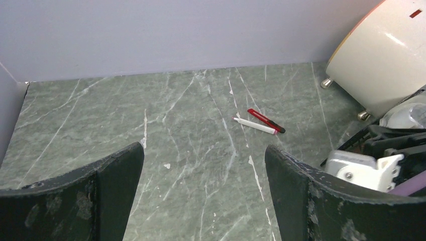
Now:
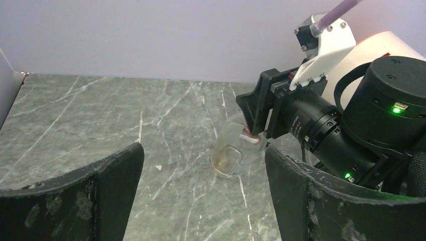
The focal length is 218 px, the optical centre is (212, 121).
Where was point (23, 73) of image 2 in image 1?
[27, 83]
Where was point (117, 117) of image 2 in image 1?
[121, 117]
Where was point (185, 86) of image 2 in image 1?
[189, 76]
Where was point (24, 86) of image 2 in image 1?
[27, 95]
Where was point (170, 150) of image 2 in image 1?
[178, 147]
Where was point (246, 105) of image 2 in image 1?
moved
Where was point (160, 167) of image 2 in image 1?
[168, 166]
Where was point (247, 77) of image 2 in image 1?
[255, 59]
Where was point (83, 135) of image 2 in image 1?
[88, 140]
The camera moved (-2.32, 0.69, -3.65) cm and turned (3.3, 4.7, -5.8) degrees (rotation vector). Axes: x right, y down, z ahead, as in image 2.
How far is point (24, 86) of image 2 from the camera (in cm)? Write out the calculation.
Match in image 1: (27, 95)
Lens distortion: small
Corrected for the turn = (27, 95) rotated by (-3.3, -4.7, 5.8) degrees = (-1, 85)
Parallax in x = -1 − 24 = -25 px
Pixels from centre = -1 − 212 = -213 px
Depth = (focal length × move right − pixels from centre × move ahead) ÷ parallax = (218 × (-2.32) − (-213) × (-3.65)) ÷ (-25) = (-505.76 − 777.45) ÷ (-25) = -1283.21 ÷ (-25) = 51.3 cm
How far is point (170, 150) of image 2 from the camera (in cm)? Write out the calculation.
Match in image 1: (178, 147)
Lens distortion: small
Corrected for the turn = (178, 147) rotated by (-3.3, -4.7, 5.8) degrees = (156, 156)
Parallax in x = 156 − 170 = -14 px
Pixels from centre = 156 − 212 = -56 px
Depth = (focal length × move right − pixels from centre × move ahead) ÷ parallax = (218 × (-2.32) − (-56) × (-3.65)) ÷ (-14) = (-505.76 − 204.4) ÷ (-14) = -710.16 ÷ (-14) = 50.7 cm
